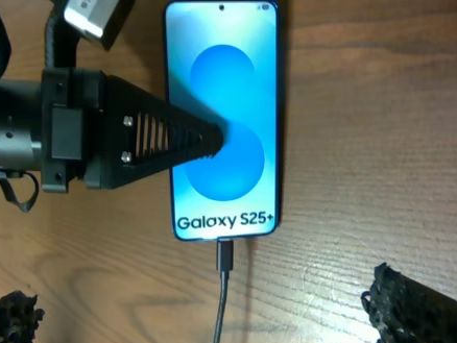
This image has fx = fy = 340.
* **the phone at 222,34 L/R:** Right.
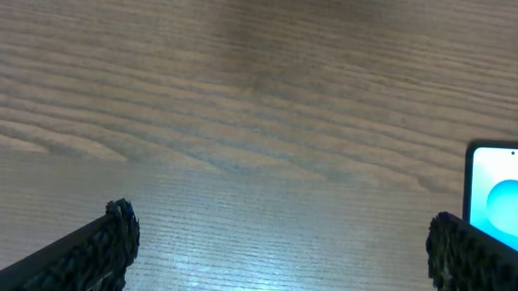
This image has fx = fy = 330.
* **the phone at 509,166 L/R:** Right.
